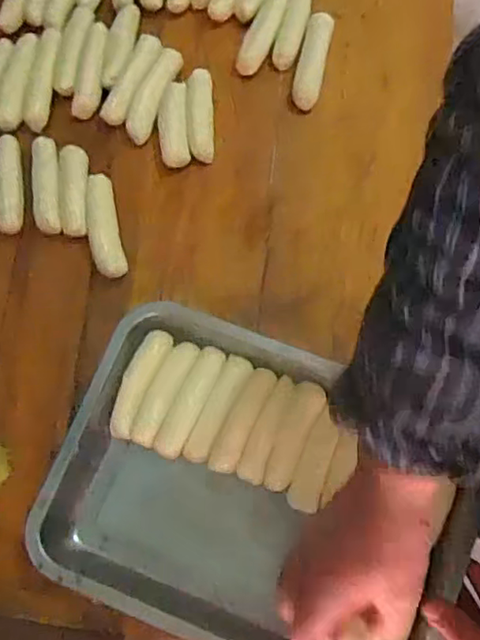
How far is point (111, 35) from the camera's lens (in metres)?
0.676

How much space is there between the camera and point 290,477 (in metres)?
0.510

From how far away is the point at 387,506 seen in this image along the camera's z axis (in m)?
0.364

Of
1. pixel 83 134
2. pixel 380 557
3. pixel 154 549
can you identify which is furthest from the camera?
pixel 83 134

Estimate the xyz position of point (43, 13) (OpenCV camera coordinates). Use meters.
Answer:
(-0.223, -0.344, 0.700)

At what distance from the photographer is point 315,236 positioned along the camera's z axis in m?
0.624

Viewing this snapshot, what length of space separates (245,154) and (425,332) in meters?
0.390

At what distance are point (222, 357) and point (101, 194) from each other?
8.45 inches

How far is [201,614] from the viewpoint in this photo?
47.3 cm

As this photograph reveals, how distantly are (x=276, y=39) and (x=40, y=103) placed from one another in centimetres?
26.5

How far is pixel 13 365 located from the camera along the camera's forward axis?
65.1 centimetres

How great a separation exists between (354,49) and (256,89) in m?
0.115

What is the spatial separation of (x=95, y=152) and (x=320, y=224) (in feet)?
0.803

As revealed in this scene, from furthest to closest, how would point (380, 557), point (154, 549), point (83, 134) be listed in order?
point (83, 134)
point (154, 549)
point (380, 557)

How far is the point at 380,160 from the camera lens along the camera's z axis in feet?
2.091

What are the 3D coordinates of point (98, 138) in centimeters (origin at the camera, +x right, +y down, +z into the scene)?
(-14.9, -18.9, 64.1)

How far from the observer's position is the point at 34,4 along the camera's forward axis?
0.703 m

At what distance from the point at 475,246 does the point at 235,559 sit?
34.7 centimetres

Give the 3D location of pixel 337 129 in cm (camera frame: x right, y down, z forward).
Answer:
(10.3, -19.9, 65.1)

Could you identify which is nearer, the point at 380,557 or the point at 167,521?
the point at 380,557

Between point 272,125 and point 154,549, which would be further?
point 272,125

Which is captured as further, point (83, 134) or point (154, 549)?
point (83, 134)

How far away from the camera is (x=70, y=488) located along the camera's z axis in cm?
53.0
